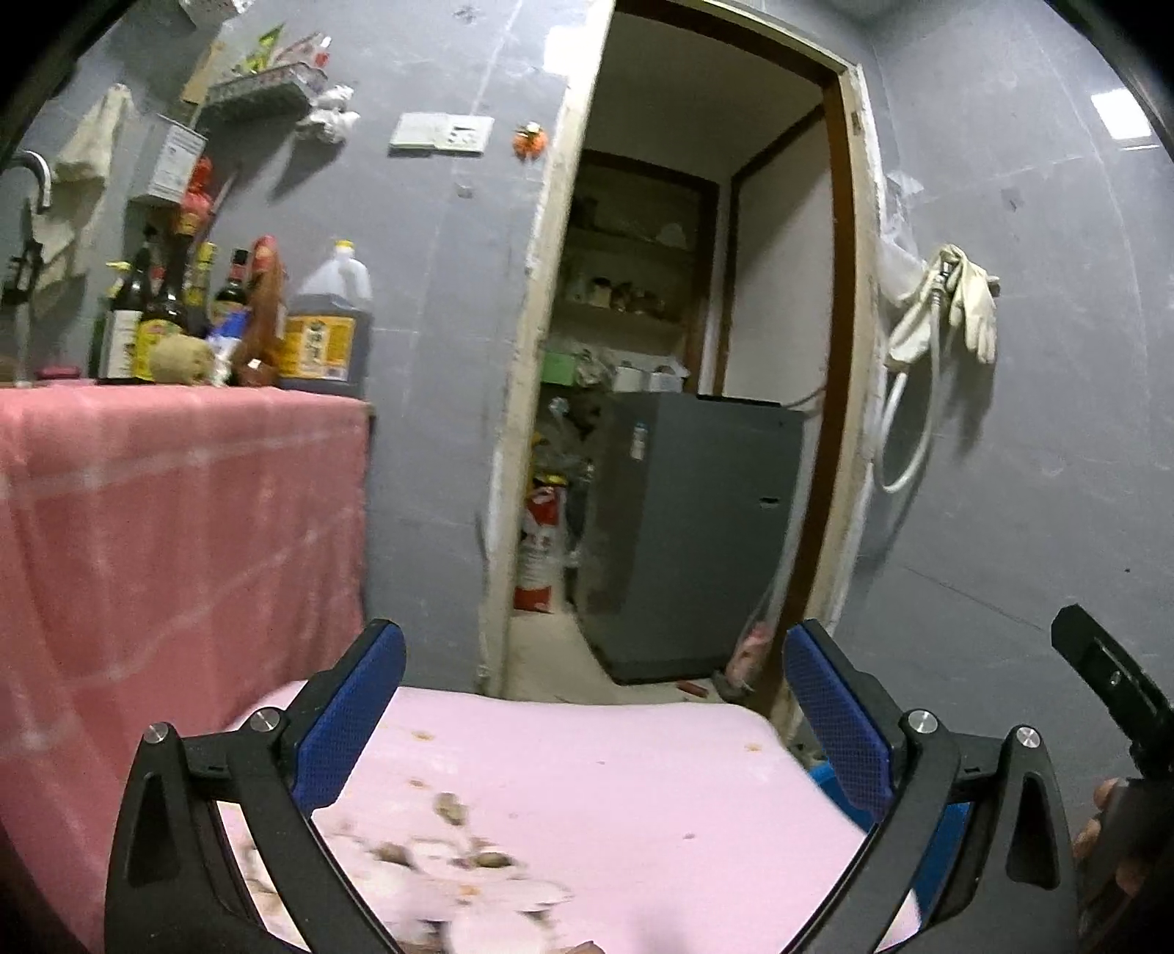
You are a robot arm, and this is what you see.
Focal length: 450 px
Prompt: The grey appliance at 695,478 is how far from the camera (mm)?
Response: Its depth is about 1174 mm.

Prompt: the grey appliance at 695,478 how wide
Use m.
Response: Just about 0.649 m.

